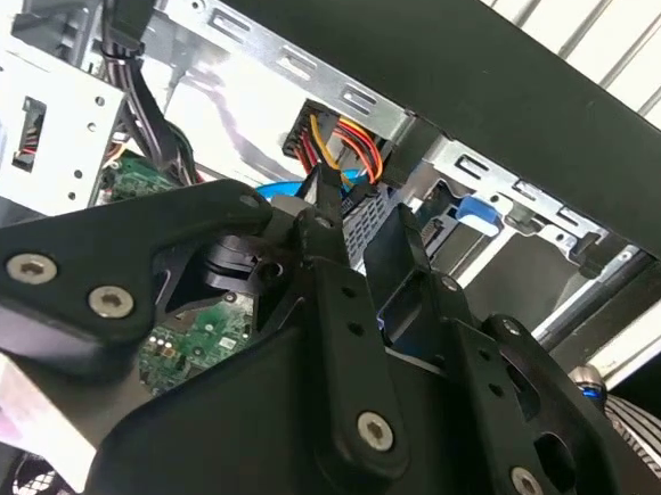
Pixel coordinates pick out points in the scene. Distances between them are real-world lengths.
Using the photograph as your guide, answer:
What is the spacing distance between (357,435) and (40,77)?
0.494 ft

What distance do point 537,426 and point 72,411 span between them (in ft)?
0.298

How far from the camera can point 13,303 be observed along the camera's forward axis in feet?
0.196

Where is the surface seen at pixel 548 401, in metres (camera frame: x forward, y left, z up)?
(0.100, -0.048, -0.034)

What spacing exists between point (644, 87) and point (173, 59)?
0.316 meters

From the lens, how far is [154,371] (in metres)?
0.432

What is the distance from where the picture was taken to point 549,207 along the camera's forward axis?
165mm

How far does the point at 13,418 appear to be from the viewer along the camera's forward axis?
66mm

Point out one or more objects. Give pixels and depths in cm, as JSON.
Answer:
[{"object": "motherboard", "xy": [188, 353], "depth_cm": 41.9}]

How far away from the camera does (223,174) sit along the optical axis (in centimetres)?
33.8

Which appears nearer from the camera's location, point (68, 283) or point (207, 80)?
point (68, 283)

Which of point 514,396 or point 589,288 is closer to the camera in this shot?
point 514,396

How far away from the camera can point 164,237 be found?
0.276 ft

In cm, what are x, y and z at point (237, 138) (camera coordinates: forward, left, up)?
(32.4, 6.7, 7.9)

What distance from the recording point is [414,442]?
0.243 feet

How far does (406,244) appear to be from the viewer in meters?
0.134

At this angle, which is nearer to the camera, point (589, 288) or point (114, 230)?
point (114, 230)

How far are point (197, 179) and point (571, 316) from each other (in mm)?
207
